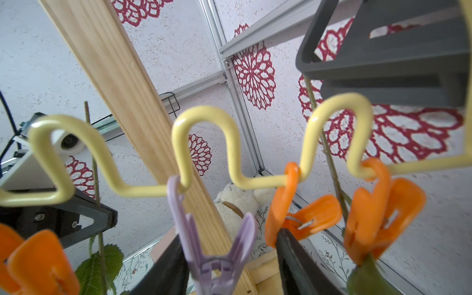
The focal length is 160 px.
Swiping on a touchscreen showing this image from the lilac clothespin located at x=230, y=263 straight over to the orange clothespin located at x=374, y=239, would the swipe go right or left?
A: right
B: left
A: right
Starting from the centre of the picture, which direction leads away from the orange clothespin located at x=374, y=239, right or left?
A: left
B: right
A: left
